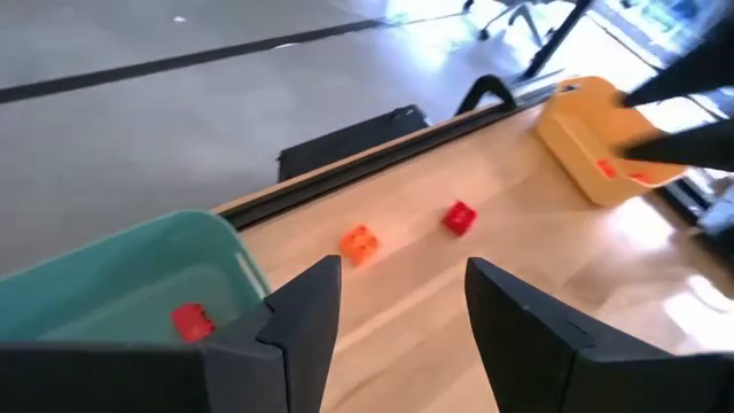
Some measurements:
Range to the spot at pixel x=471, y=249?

18.1 in

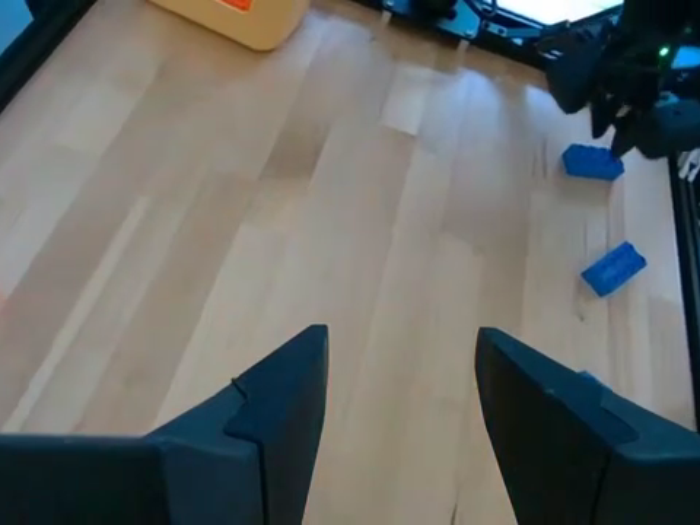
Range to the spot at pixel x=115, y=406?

13.9 in

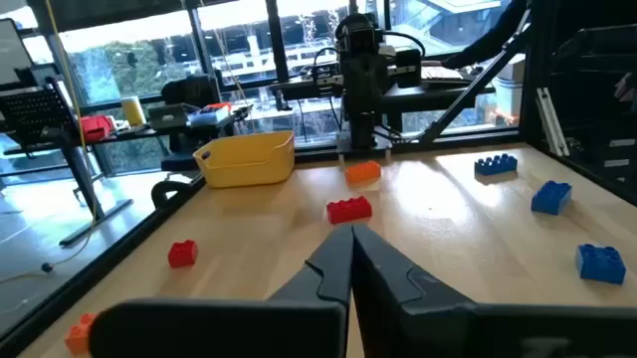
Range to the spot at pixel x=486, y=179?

22.2 in

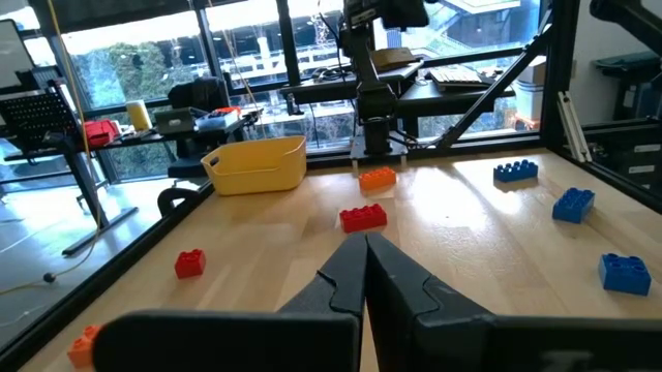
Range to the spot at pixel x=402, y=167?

28.0 in

